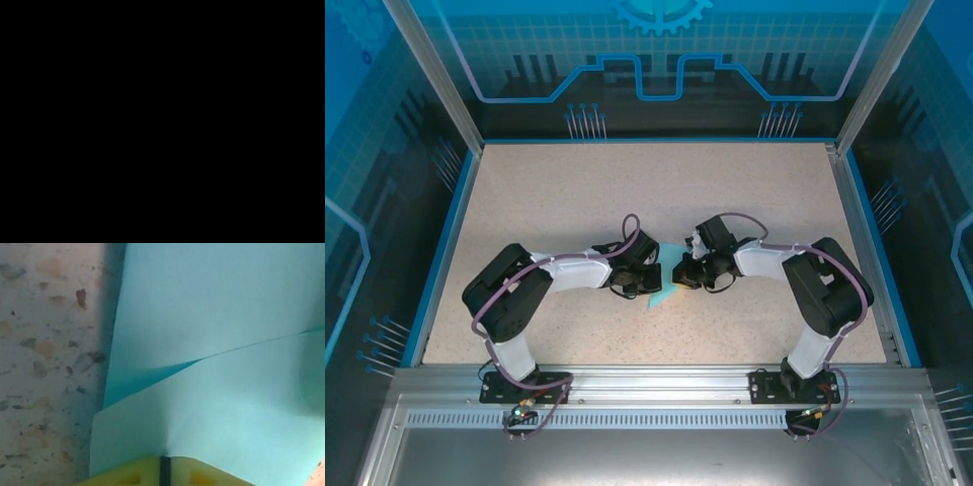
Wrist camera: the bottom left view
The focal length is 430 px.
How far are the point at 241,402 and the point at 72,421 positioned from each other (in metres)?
0.040

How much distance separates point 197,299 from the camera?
8.6cm

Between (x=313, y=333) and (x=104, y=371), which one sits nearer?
(x=104, y=371)

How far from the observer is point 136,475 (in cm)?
8.3

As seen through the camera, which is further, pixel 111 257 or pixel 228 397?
pixel 228 397

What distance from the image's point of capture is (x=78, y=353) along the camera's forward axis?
0.261ft

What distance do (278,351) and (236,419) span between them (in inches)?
0.74

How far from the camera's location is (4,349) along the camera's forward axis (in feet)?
0.240

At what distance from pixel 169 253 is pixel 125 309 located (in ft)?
0.045

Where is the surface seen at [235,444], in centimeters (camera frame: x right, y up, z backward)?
(1.7, -1.9, -10.5)

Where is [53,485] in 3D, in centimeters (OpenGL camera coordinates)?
(-2.2, -2.4, -8.7)

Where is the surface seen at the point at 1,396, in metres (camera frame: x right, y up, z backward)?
(-0.028, -0.006, -0.076)

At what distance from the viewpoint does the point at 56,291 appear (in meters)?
0.074

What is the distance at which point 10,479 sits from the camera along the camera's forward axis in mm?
82

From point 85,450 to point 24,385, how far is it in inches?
0.75

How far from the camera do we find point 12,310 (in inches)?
2.82

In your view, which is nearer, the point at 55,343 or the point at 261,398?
the point at 55,343

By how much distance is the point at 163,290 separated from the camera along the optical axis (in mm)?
82

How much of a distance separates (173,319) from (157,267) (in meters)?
0.011

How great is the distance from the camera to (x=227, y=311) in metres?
0.090
